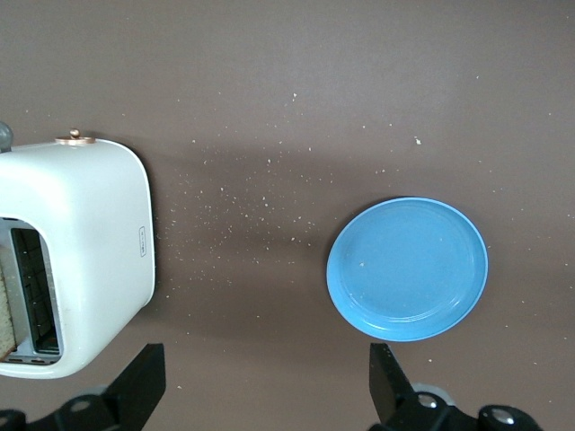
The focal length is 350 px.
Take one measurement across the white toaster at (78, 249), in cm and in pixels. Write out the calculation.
True span ≈ 24.0 cm
Edge pixels: (78, 137), (78, 371)
Span in pixels = 371 - 137 = 234 px
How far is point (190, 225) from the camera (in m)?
0.456
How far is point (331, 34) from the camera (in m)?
0.381
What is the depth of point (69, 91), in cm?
41.3
